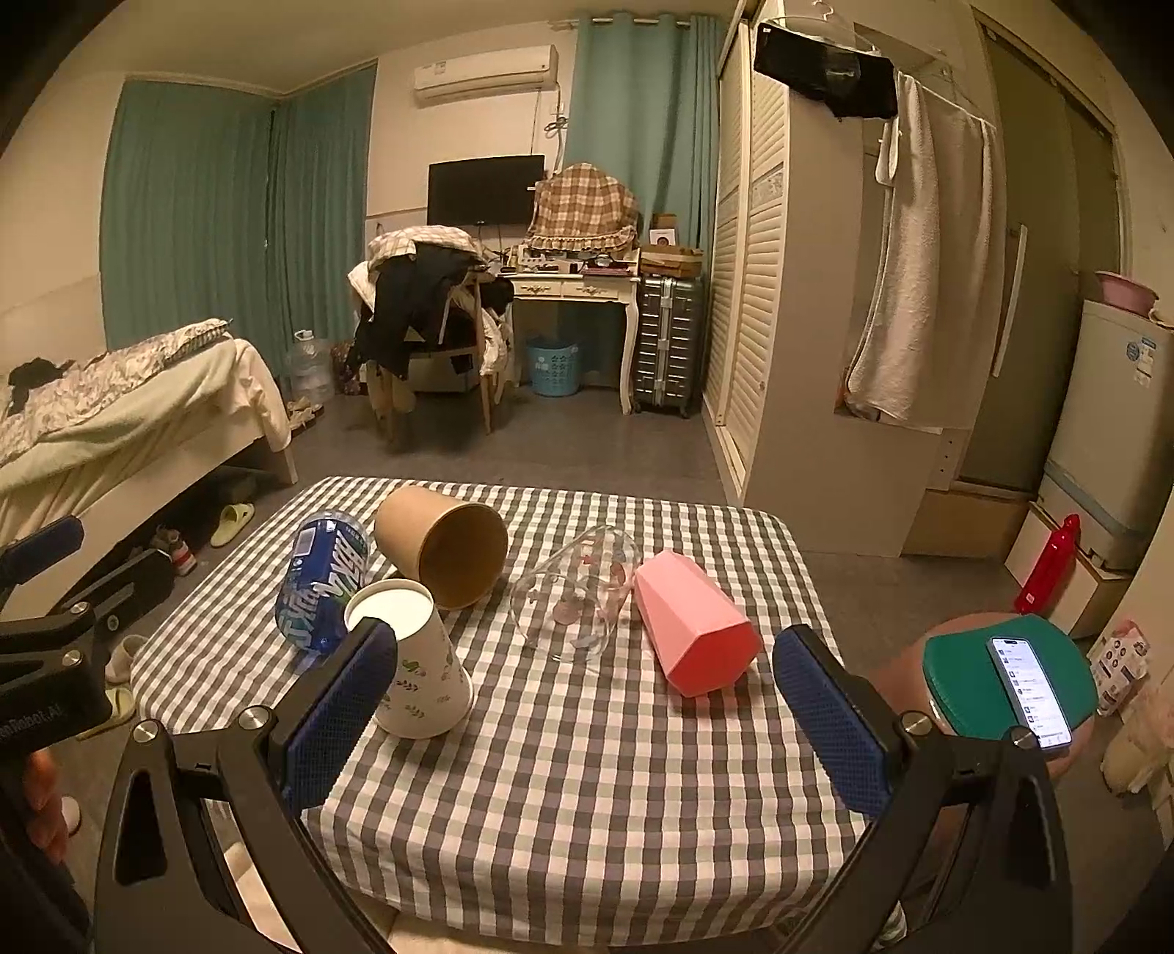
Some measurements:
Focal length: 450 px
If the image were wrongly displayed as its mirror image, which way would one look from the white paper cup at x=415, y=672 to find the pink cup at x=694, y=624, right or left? left
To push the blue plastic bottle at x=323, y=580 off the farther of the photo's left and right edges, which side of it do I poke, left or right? left
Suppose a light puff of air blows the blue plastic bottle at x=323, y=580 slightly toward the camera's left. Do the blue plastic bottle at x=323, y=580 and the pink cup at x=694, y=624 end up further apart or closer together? further apart
